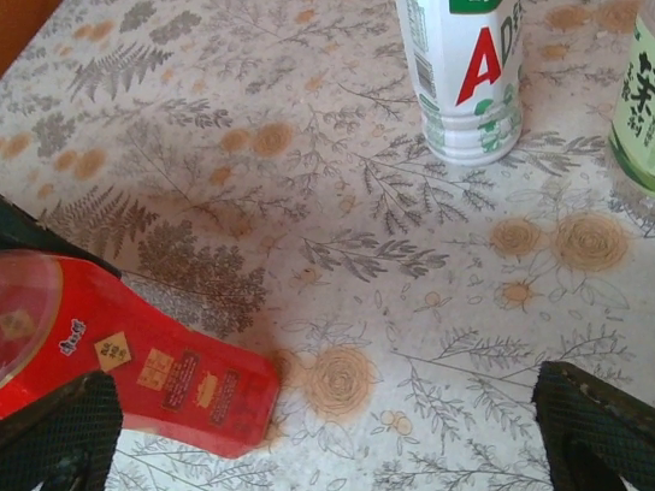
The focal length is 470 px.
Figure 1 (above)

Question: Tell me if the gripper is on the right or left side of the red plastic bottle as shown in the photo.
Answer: Right

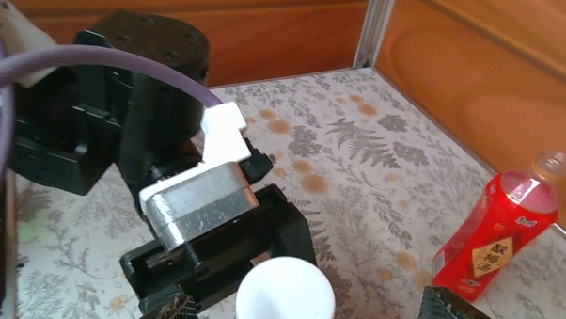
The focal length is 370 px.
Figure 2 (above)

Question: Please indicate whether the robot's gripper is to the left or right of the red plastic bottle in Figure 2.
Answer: Left

